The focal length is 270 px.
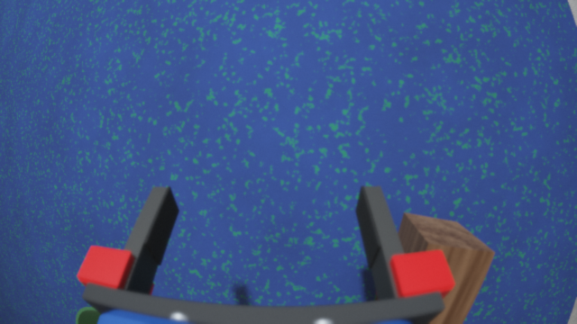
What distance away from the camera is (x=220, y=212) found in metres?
0.158

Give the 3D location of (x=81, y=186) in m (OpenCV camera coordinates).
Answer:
(-0.176, 0.021, 0.182)

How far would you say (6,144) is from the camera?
214 millimetres

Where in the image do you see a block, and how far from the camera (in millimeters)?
(458, 256), 91 millimeters

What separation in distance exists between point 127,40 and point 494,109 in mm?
247

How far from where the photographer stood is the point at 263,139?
5.84 inches

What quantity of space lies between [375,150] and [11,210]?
1.439 feet

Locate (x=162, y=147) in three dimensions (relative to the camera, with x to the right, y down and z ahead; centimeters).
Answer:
(-8.1, -1.0, 16.1)

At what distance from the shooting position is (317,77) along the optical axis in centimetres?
14.0

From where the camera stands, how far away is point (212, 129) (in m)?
0.154

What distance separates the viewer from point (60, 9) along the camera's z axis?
176 mm

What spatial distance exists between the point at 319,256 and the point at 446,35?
5.80 inches

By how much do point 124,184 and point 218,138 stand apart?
0.281 ft

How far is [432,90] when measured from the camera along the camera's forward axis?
0.129 metres

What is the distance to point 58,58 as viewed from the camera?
0.587ft

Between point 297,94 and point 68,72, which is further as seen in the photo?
point 68,72

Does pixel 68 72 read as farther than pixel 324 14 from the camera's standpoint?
Yes

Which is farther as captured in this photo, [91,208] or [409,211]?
[91,208]
